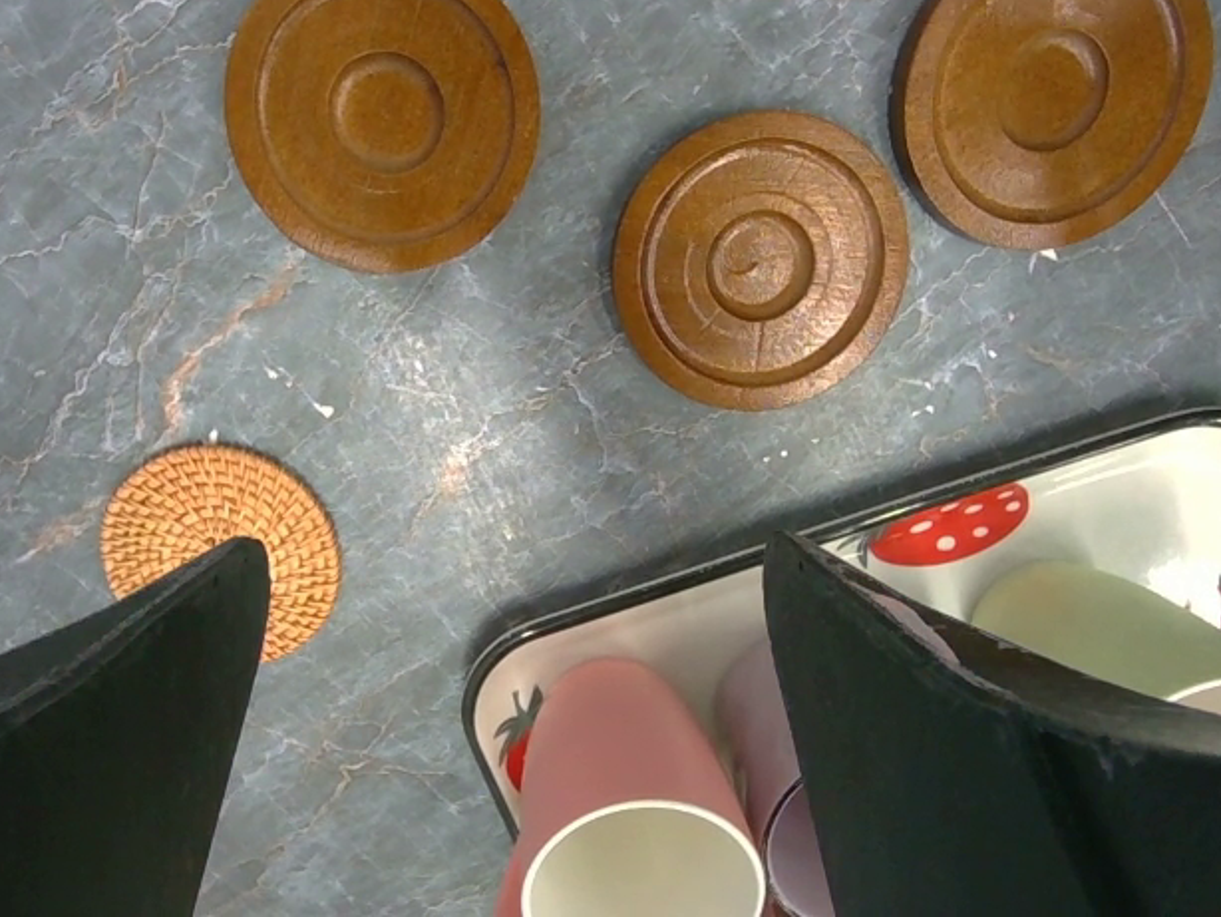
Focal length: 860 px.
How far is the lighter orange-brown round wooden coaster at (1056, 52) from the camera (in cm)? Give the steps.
Actual size ≈ 11.1 cm
Edges: (893, 105), (1204, 105)
Apparent size = 1204 − 893 = 311 px
Distance from the camera = focal length × actual size ÷ apparent size = 860 × 11.1 ÷ 311 = 30.7 cm
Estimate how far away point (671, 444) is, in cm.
34.8
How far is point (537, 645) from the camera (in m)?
0.364
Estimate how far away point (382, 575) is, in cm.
36.2
